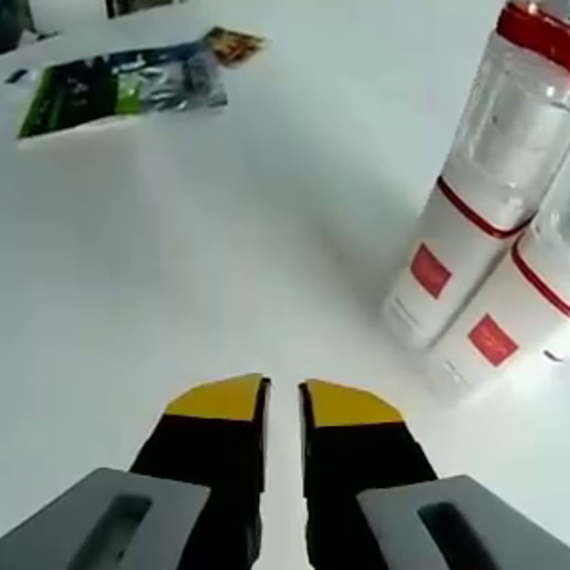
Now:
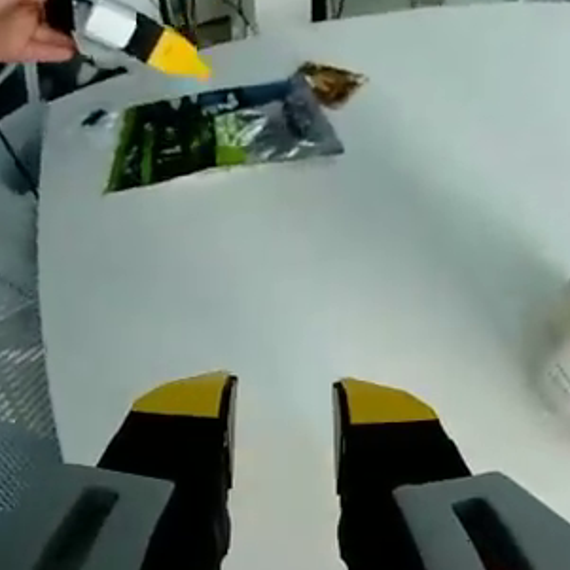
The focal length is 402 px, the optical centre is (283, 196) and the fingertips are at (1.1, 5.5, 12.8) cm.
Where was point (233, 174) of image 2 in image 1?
[127, 122]
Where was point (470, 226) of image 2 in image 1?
[334, 171]
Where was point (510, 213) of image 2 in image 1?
[377, 161]
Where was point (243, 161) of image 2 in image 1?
[137, 111]
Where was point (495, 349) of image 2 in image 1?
[343, 285]
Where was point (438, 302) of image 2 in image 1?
[290, 236]
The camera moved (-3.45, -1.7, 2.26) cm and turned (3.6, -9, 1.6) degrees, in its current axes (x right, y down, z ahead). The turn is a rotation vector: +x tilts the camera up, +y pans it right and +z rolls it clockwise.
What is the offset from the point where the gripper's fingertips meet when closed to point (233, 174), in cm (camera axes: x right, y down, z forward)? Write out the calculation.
Same point in image 1: (127, 122)
Lens distortion: too large to triangulate
Depth ≈ 24.9 cm
Right of the camera = (x - centre x) · depth / focal length = (233 - 283) · 24.9 / 402 = -3.1 cm
Down from the camera = (y - centre y) · depth / focal length = (174 - 196) · 24.9 / 402 = -1.4 cm
Offset = (right, down, depth) - fingertips = (-3.1, -1.4, 24.9) - (1.1, 5.5, 12.8) = (-4.2, -6.9, 12.1) cm
Would closing now pinch that exact spot? no
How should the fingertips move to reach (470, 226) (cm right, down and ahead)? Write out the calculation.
Same point in image 1: (334, 171)
Lens distortion: too large to triangulate
Depth ≈ 20.2 cm
Right of the camera ≈ 10.2 cm
Down from the camera ≈ 1.6 cm
Offset = (right, down, depth) - fingertips = (10.2, 1.6, 20.2) - (1.1, 5.5, 12.8) = (9.1, -3.9, 7.4) cm
Would closing now pinch that exact spot? no
